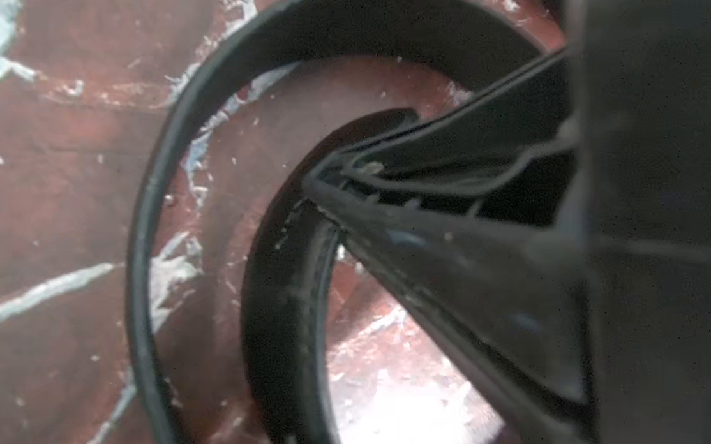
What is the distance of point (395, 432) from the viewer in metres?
0.140

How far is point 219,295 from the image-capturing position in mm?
126

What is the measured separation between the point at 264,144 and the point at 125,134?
0.131ft

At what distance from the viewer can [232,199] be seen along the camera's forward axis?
132mm

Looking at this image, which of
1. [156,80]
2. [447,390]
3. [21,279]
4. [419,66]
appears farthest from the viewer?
[419,66]

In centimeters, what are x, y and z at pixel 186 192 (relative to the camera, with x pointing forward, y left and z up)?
(12.7, 5.0, 0.8)

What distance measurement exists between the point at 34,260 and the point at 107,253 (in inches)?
0.65

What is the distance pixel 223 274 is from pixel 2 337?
54mm

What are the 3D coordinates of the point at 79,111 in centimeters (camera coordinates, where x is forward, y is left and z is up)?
(12.0, 7.7, 2.9)

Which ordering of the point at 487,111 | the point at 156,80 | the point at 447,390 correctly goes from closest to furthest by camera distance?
the point at 487,111
the point at 156,80
the point at 447,390

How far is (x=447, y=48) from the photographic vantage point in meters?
0.162

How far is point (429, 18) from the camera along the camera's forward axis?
0.150 metres

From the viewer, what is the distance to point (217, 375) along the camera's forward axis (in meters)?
0.122

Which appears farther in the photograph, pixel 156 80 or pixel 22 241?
pixel 156 80

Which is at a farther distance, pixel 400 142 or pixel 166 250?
pixel 166 250

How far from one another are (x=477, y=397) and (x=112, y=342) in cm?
11.9

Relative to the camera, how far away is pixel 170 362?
11.8 cm

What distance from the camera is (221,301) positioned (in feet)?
0.413

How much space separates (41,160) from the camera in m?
0.114

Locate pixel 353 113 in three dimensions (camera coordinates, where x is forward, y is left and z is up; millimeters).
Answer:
(155, 1, 37)

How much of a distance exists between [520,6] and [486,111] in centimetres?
14.4

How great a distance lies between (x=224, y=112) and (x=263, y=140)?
0.014 meters
